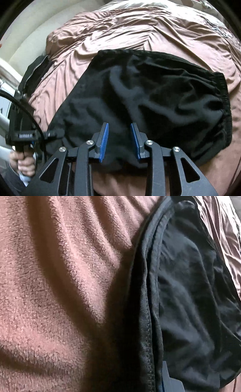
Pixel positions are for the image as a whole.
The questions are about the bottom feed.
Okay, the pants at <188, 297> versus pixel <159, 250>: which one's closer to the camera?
pixel <159, 250>
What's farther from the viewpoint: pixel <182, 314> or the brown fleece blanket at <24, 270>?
pixel <182, 314>
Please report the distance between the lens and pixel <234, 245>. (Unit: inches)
19.1
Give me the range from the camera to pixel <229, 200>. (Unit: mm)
983
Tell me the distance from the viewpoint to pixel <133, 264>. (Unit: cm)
12.6
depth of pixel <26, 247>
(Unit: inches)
3.1
